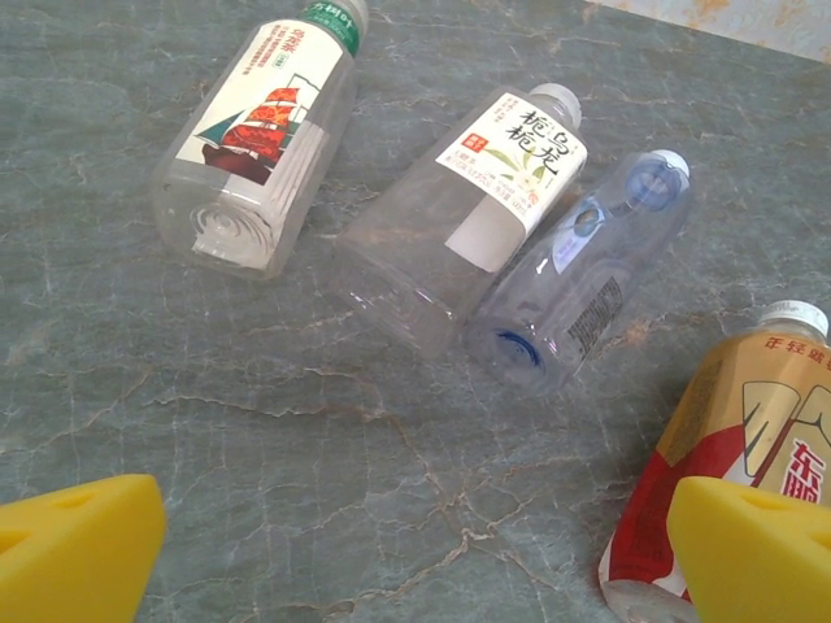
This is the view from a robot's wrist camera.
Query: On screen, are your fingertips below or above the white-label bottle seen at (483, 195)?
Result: Below.
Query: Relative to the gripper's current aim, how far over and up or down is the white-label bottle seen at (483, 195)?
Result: Right: 1.3 inches, then up: 0.6 inches.
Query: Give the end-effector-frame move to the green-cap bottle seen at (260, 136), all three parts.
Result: Left: 2.6 inches, then up: 1.8 inches, then forward: 6.2 inches.
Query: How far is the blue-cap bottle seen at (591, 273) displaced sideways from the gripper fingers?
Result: Right: 3.3 inches.
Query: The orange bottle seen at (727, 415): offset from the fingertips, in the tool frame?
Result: Right: 5.2 inches, then down: 2.4 inches, then forward: 4.2 inches.
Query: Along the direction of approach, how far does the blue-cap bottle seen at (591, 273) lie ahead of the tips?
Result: 6.2 inches.
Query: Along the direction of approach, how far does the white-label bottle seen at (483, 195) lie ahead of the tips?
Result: 7.1 inches.
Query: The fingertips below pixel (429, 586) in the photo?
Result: No.
